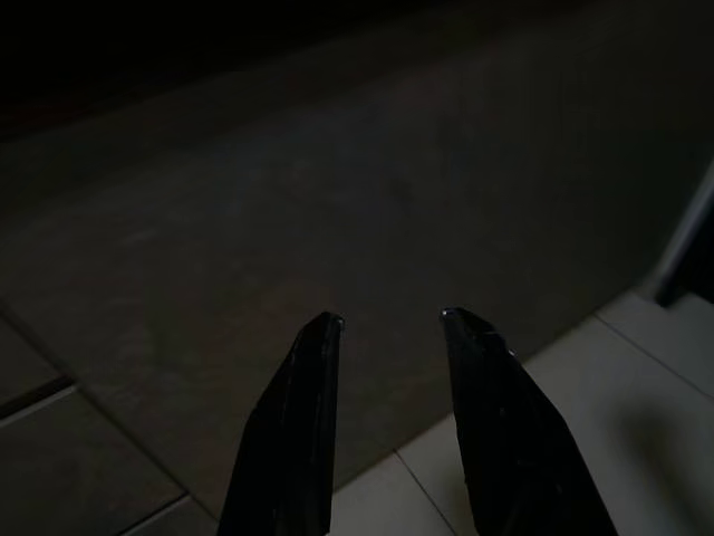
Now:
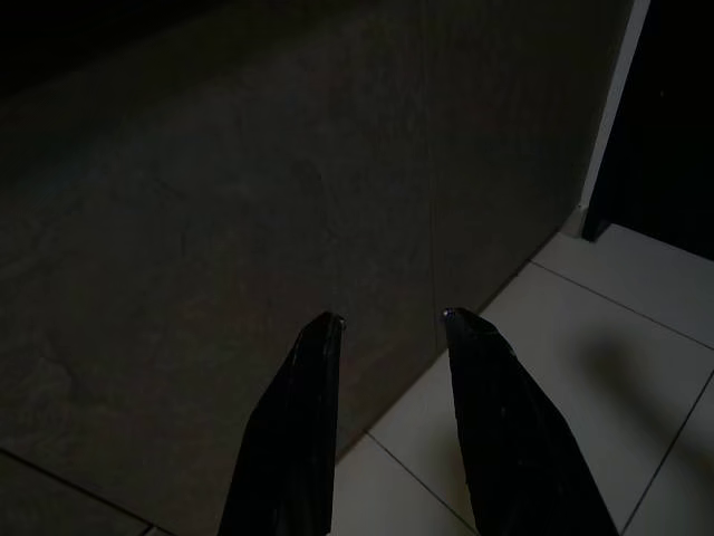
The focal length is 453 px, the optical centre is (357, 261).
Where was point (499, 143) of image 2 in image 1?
[590, 193]
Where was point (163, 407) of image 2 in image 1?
[223, 386]
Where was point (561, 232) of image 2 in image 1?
[634, 291]
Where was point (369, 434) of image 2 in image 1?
[397, 454]
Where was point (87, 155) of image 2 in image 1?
[219, 150]
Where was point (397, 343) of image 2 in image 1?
[445, 370]
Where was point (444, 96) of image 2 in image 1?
[547, 140]
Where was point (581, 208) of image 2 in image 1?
[660, 269]
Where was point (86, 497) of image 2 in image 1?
[141, 453]
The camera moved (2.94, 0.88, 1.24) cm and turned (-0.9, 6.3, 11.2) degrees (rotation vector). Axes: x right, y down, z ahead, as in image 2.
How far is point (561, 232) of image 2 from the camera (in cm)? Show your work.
In image 1: (634, 291)
Lens distortion: small
Without the rotation = (634, 291) rotated by (0.9, -6.3, -11.2) degrees = (570, 236)
Shift in x = 570 − 561 = 9 px, too small to triangulate
Depth ≈ 118.4 cm
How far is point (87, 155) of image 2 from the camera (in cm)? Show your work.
In image 1: (219, 150)
Lens distortion: small
Without the rotation = (219, 150) rotated by (0.9, -6.3, -11.2) degrees = (141, 173)
Shift in x = 141 − 87 = 54 px
Pixels from centre = 141 − 357 = -216 px
Depth = (focal length × move right − pixels from centre × move ahead) / shift = (453 × 2.94 − (-216) × 1.24) / 54 = (1331.82 − (-267.84)) / 54 = 1599.66 / 54 = 29.6 cm
